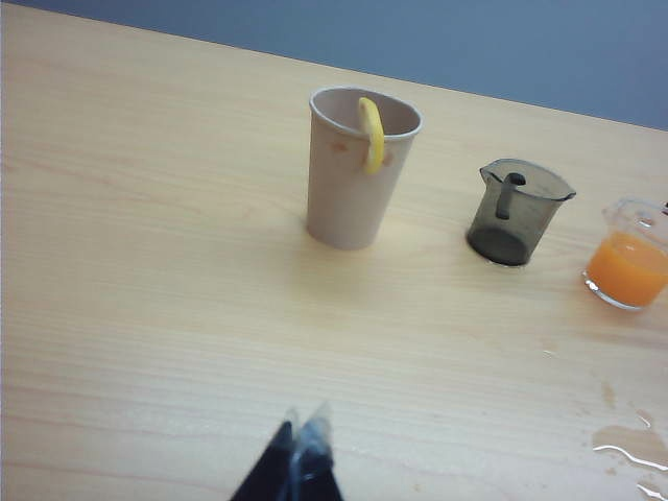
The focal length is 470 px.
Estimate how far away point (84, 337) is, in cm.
24.1
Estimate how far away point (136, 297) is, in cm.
26.8
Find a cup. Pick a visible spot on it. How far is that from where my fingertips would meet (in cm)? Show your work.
Where the fingertips would meet: pixel (296, 441), depth ≈ 9.5 cm
Cup: pixel (349, 198), depth ≈ 30.4 cm
Ahead = object depth - fingertip depth = 30.4 - 9.5 = 20.9 cm
Right of the fingertips ≈ 1.3 cm
Down from the fingertips ≈ -7.2 cm
Straight-line distance = sqrt(ahead^2 + right^2 + down^2) = sqrt(20.9^2 + 1.3^2 + (-7.2)^2) = 22.1 cm
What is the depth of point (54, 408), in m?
0.21
